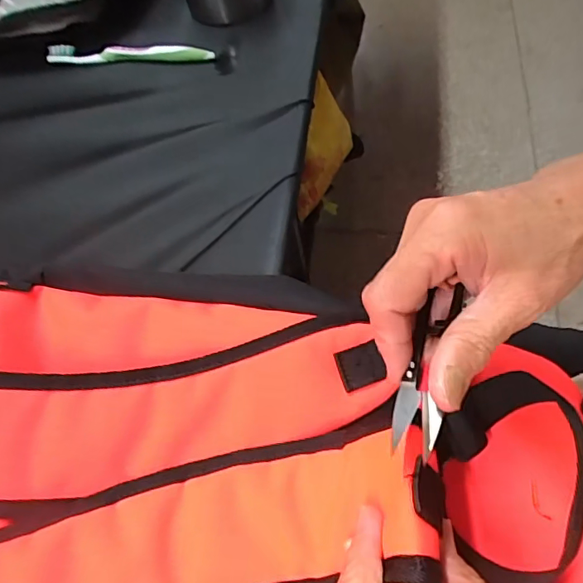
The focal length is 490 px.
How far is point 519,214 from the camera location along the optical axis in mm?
207

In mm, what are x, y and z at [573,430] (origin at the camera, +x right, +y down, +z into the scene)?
(152, 75, 264)

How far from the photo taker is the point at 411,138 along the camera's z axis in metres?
1.456

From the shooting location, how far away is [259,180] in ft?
1.378

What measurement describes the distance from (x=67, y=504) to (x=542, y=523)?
25.4 cm

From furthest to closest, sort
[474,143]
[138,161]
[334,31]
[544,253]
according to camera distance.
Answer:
[474,143]
[334,31]
[138,161]
[544,253]

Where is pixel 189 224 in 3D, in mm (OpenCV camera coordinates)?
(-85, -56, 407)

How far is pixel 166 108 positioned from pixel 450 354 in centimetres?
38.5

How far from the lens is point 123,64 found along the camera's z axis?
52.3 centimetres

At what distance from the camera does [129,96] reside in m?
0.491

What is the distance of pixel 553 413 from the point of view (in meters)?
0.271

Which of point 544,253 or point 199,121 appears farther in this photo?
point 199,121

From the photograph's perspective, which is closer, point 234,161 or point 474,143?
point 234,161

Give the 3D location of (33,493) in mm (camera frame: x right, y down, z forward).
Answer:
(-143, 112, 272)

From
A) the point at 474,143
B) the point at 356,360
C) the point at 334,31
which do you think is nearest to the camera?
the point at 356,360

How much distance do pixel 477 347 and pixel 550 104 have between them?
1.604 m

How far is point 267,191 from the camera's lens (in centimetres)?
40.9

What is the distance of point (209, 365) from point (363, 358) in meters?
0.094

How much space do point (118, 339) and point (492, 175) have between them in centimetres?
132.7

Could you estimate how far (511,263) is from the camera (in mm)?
207

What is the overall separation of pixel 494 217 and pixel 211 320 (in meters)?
0.187

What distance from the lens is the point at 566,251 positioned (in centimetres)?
20.9

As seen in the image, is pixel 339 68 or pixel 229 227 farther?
pixel 339 68
